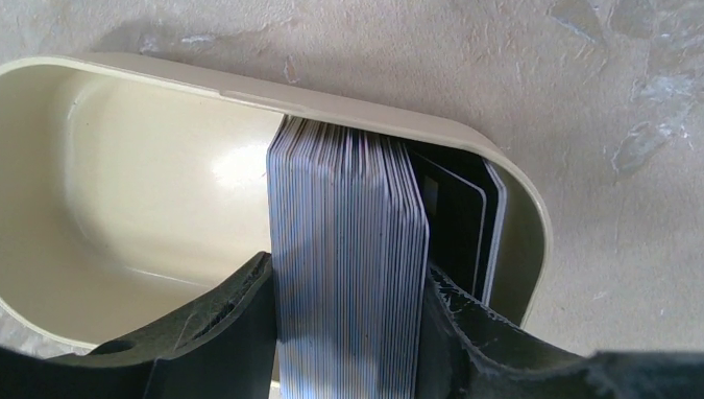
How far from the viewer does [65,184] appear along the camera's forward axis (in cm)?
18.8

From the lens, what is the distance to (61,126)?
178mm

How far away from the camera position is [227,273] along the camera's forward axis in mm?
199

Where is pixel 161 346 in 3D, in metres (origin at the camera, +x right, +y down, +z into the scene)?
(-0.031, 0.023, 0.073)

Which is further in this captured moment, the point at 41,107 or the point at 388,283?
the point at 41,107

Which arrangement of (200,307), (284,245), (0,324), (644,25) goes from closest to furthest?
(200,307) < (284,245) < (644,25) < (0,324)

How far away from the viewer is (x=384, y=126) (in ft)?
0.43

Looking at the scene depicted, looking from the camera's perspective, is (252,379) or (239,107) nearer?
(252,379)

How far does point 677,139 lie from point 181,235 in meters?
0.20

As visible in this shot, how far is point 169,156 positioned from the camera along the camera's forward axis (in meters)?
0.18

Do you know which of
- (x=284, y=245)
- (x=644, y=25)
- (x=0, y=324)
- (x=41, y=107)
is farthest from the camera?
(x=0, y=324)

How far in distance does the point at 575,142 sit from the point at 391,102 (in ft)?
0.23

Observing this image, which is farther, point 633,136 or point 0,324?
point 0,324

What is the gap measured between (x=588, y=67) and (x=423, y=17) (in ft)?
0.20

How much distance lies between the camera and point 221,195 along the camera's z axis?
0.605 feet

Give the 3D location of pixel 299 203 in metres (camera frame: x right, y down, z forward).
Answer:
(-0.013, 0.001, 0.116)

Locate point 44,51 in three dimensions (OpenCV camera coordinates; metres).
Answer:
(-0.117, -0.056, 0.172)

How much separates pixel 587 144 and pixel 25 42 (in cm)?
21.7

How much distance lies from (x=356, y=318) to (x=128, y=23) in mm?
135

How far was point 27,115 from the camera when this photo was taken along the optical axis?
16.6 cm

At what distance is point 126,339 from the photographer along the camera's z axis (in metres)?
0.08

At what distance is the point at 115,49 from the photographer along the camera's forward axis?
16.9 centimetres
